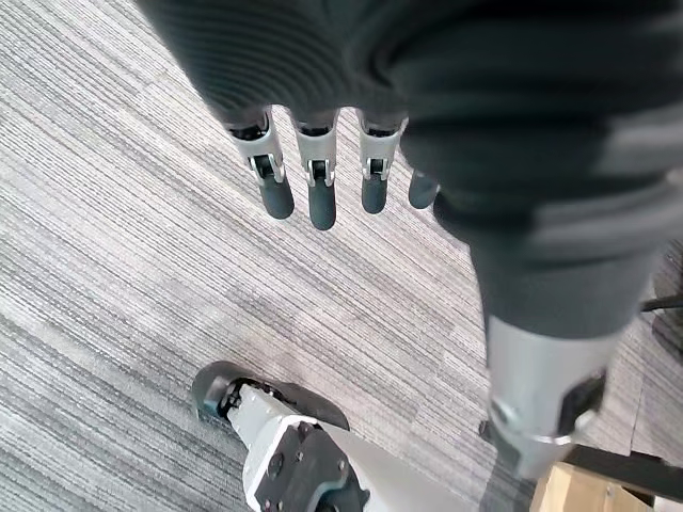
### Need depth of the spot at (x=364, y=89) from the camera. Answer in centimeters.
About 6.6 centimeters.

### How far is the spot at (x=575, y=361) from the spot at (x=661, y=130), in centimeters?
About 3.7 centimeters.

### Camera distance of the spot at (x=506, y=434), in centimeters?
About 6.9 centimeters.

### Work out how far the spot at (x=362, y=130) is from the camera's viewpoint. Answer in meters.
About 0.130 meters.

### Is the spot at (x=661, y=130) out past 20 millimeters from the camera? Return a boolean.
True

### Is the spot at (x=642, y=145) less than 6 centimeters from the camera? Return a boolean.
True

